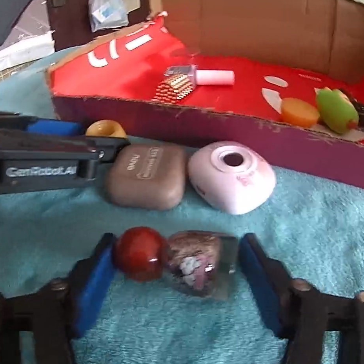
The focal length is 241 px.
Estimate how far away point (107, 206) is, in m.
0.14
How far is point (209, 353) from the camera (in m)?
0.08
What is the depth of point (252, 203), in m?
0.13
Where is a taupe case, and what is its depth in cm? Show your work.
Position in the image: (145, 179)
Edges: (108, 172), (185, 179)
Apparent size = sqrt((185 - 108)**2 + (179 - 172)**2) = 77 px
Actual size ~ 4.8 cm
Depth = focal length * actual size / apparent size = 241 * 4.8 / 77 = 15.0 cm
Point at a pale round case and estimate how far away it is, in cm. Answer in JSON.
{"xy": [232, 174], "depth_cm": 12.8}
